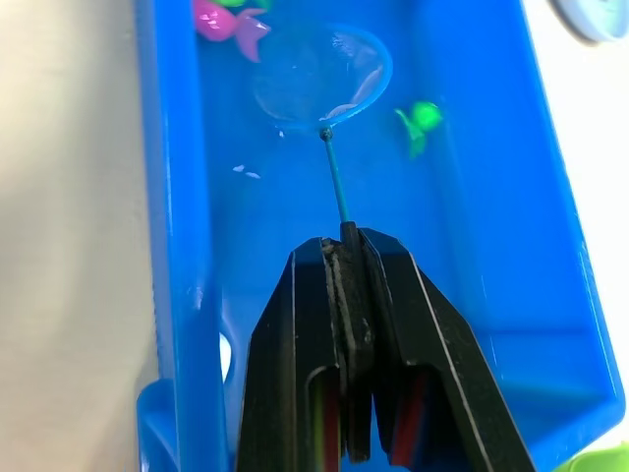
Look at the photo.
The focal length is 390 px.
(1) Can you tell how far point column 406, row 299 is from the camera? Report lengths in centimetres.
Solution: approximately 6.4 centimetres
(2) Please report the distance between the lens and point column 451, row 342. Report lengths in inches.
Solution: approximately 2.3 inches
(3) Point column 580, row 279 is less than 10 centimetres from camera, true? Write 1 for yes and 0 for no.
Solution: 0
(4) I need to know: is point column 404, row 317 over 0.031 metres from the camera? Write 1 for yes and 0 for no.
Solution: 1
